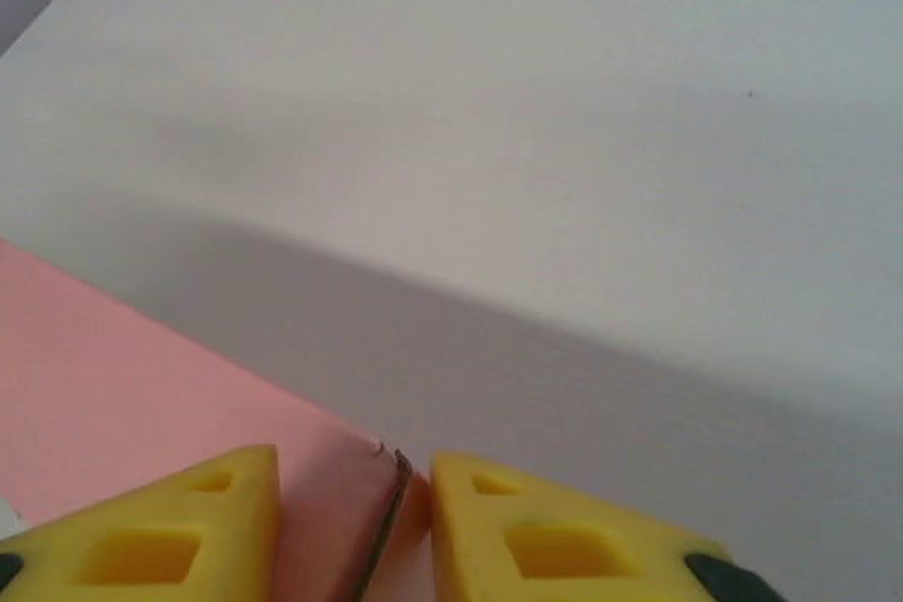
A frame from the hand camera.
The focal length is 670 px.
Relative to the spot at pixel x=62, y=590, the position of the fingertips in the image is higher.
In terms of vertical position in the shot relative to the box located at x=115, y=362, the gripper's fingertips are further down.
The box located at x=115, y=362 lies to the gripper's left.
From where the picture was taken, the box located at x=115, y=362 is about 13 centimeters away.
